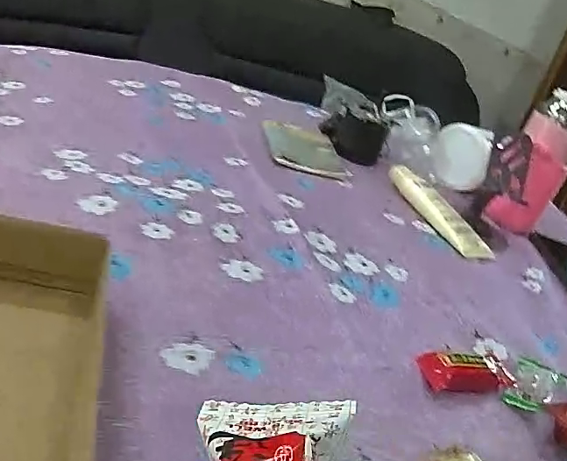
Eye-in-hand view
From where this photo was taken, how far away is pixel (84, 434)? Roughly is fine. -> about 17 cm
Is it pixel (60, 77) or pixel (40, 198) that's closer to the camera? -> pixel (40, 198)
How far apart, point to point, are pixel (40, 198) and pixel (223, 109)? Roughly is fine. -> about 33 cm
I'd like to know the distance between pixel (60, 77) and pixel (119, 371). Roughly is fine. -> about 46 cm
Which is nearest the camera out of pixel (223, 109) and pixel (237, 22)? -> pixel (223, 109)
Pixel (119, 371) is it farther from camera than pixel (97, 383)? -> yes
